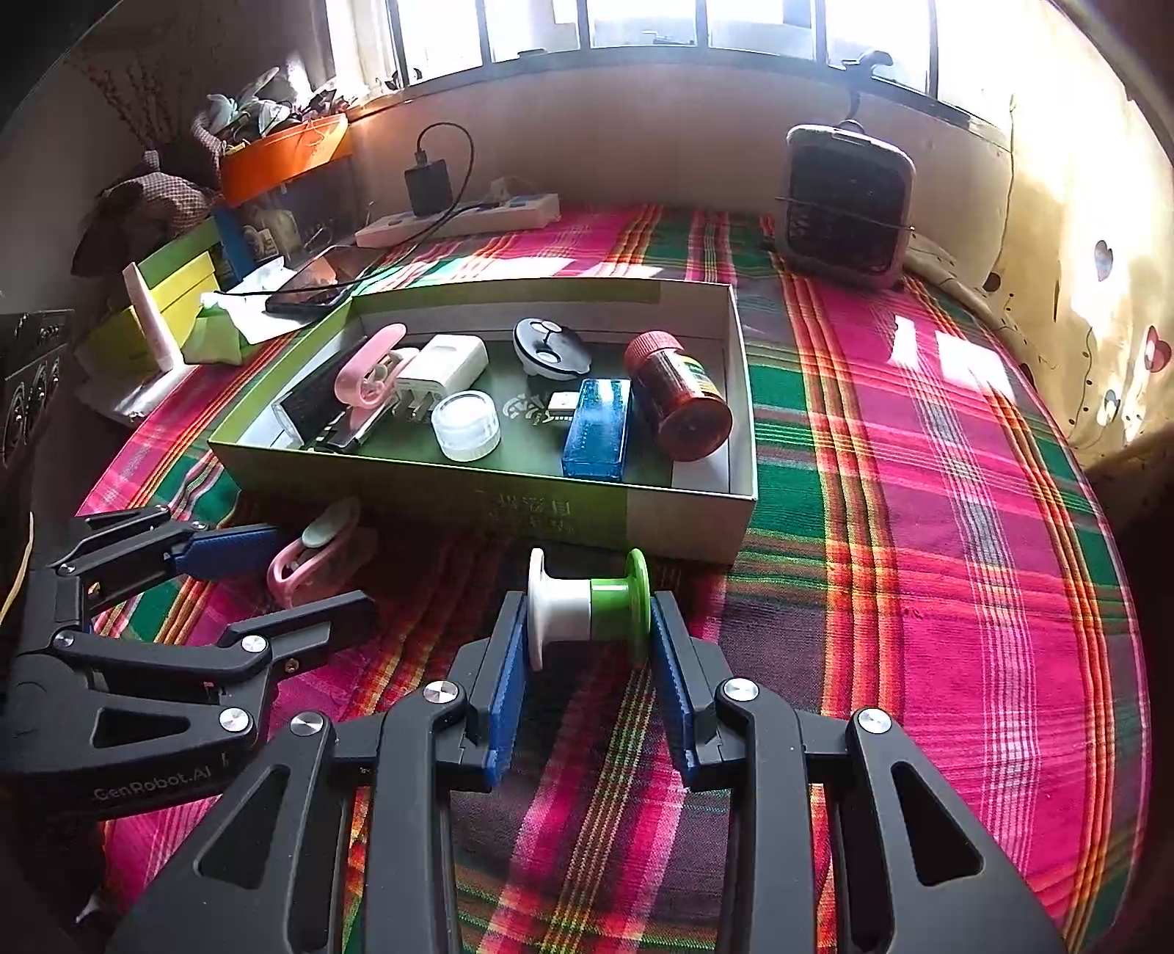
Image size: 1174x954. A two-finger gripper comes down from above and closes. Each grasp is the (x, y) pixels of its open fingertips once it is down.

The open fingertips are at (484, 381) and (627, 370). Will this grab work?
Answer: No

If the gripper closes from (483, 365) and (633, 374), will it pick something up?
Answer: No

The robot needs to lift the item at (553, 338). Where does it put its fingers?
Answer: [[503, 368], [608, 357]]

